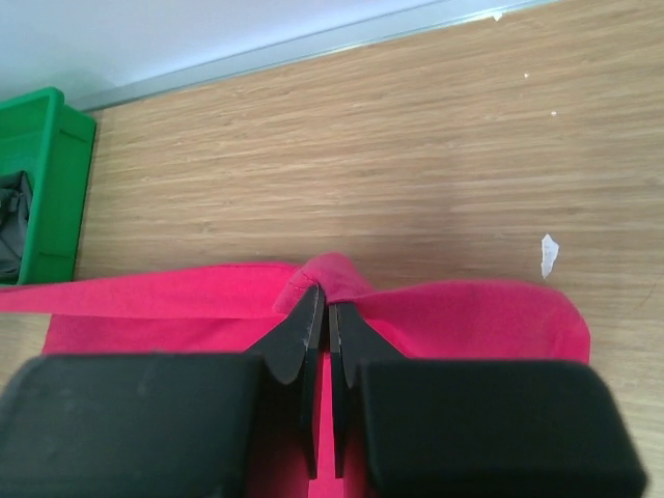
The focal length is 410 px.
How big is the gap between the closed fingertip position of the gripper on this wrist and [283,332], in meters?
0.050

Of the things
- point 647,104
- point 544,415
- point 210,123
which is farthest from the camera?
point 210,123

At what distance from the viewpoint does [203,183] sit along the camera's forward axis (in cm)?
42.4

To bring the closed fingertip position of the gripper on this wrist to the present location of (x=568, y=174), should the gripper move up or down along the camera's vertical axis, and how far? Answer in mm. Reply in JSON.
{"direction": "up", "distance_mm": 68}

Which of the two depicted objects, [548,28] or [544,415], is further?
[548,28]

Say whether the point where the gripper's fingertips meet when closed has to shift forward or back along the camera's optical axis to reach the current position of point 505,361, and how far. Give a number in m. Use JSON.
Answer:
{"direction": "back", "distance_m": 0.114}

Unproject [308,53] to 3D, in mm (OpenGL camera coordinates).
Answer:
(-24, 190, -394)

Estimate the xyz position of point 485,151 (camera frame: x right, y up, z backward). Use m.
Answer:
(0.113, 0.072, -0.302)

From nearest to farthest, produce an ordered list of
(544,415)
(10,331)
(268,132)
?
(544,415) → (268,132) → (10,331)

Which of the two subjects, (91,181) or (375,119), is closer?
(375,119)

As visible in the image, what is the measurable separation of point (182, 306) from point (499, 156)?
29.0 cm

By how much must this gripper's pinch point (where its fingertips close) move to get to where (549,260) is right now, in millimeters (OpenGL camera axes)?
(148, 10, -123)

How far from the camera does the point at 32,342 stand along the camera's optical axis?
0.515 m

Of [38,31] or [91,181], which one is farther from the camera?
[91,181]

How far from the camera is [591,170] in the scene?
10.60 inches

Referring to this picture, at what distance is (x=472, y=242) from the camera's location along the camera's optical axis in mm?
296

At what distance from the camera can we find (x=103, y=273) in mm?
473

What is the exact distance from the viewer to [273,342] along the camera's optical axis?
0.306 feet

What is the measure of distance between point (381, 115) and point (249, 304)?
0.637 feet

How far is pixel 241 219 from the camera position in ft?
1.293

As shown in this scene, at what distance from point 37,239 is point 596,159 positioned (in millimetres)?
542

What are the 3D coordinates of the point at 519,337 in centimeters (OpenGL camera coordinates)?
(11.0, -5.3, -23.8)

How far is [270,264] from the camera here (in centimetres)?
34.0

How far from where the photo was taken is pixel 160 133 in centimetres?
46.7

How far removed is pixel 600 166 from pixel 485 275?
0.340 feet

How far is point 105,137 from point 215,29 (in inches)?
8.47

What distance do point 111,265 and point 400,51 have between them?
15.26 inches
